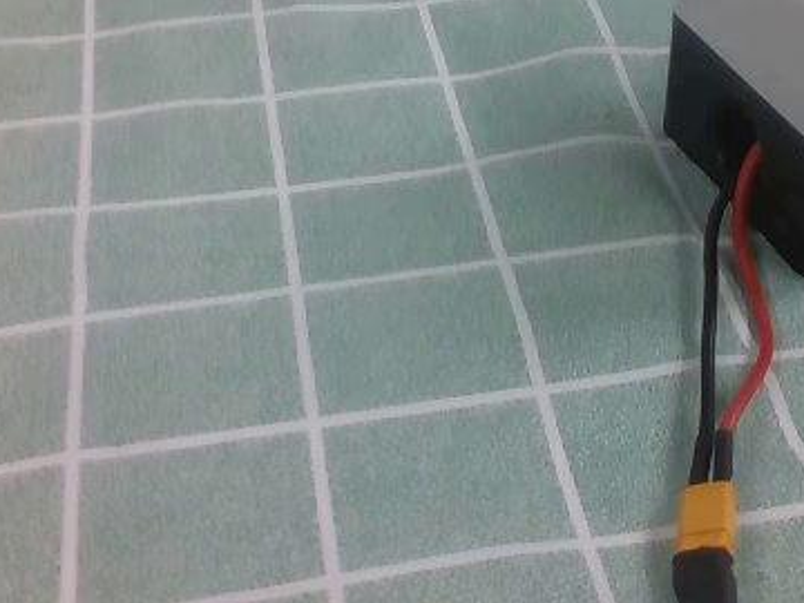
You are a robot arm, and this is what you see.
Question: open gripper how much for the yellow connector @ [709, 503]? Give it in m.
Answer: 0.010 m

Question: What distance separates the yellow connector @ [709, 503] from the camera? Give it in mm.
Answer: 253 mm

